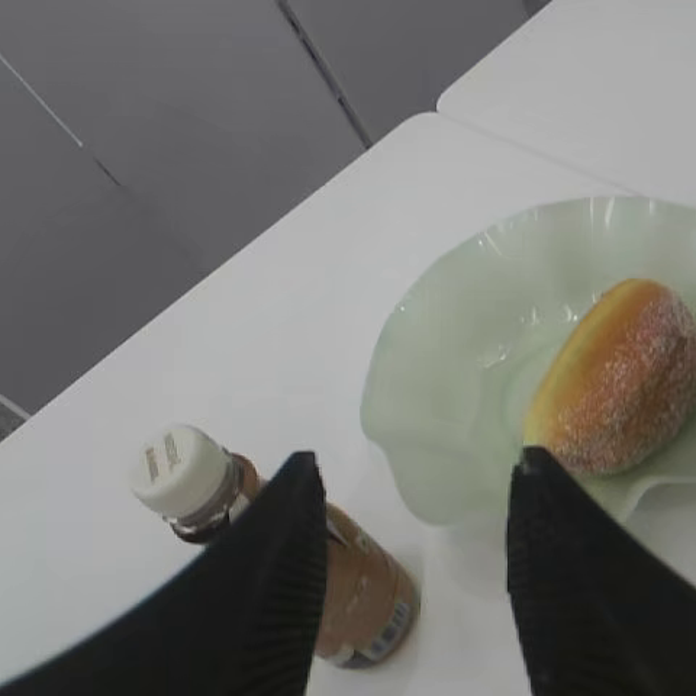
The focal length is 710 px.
Please say whether the pale green plate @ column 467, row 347 lies to the right of the robot's hand.
Options: No | Yes
-> Yes
Distance from the jaw tips to the pale green plate along the approach axis?
Options: 57.0 centimetres | 7.5 centimetres | 29.0 centimetres | 14.8 centimetres
-> 29.0 centimetres
